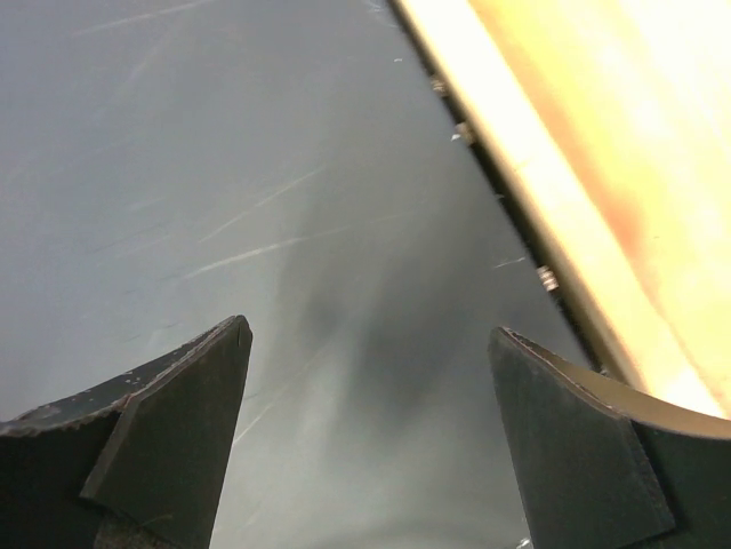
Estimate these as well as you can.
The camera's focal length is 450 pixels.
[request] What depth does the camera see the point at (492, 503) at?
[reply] 16.1 cm
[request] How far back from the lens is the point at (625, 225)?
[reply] 18.5 cm
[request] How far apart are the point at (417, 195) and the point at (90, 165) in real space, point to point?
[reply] 14.8 cm
